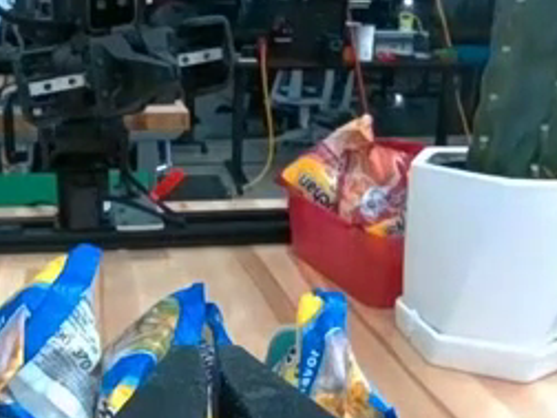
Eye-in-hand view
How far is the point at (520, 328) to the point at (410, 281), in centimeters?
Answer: 8.5 centimeters.
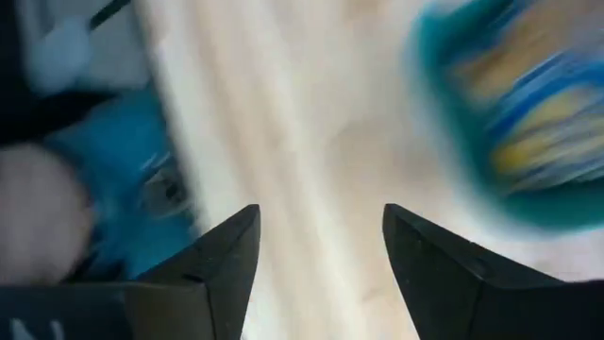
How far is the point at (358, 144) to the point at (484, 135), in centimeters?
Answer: 9.8 centimeters.
